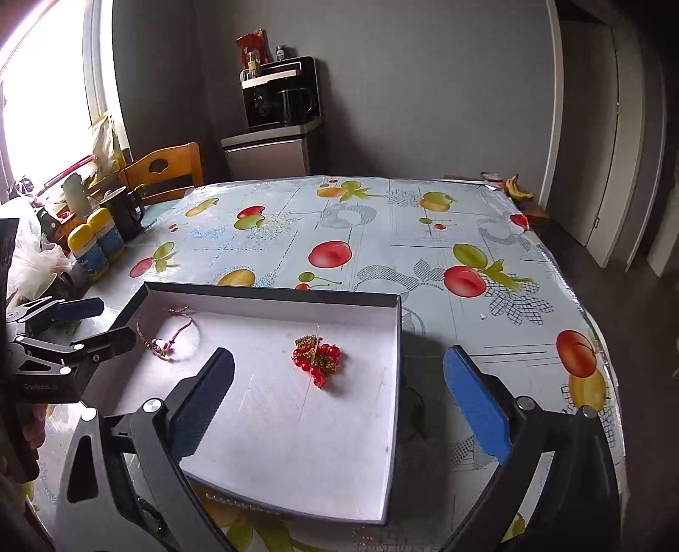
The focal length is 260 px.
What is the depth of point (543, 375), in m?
0.16
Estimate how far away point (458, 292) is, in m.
0.26
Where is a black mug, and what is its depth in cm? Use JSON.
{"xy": [123, 204], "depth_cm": 41.9}
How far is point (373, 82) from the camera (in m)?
0.99
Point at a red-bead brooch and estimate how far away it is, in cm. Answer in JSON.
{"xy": [317, 359], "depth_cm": 20.2}
